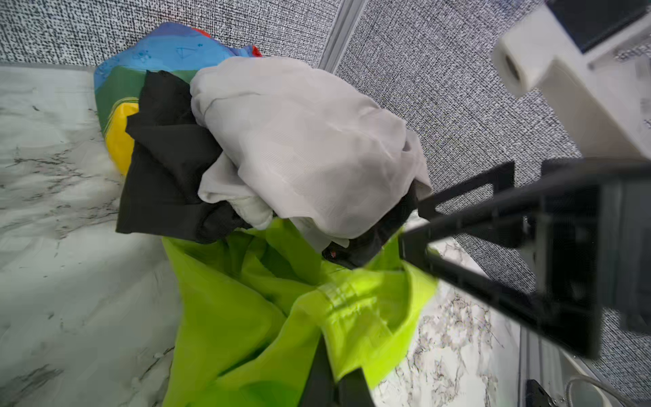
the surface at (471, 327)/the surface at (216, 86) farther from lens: The surface at (471, 327)
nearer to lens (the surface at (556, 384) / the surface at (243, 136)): The surface at (243, 136)
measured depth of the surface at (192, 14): 37.2 cm
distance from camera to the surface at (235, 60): 24.2 cm
